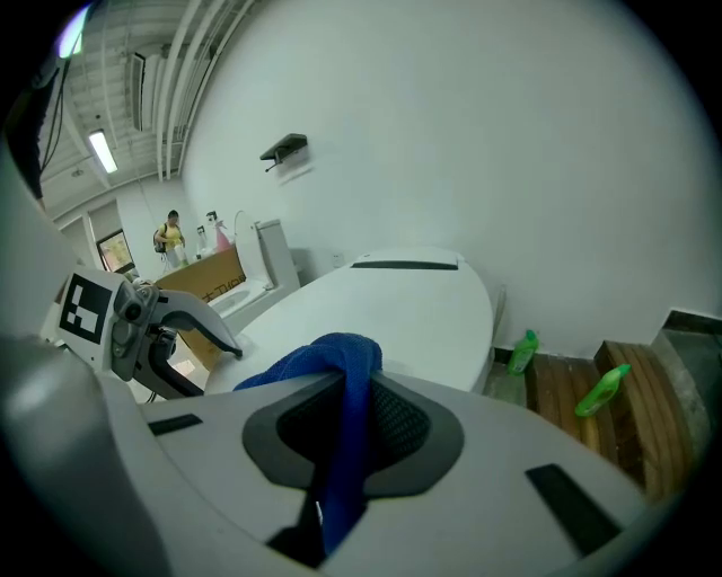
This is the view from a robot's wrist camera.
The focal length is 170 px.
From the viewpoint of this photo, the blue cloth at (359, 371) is 0.094 meters away.
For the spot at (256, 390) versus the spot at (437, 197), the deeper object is the spot at (437, 197).
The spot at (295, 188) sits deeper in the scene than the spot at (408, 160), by 0.336 meters.
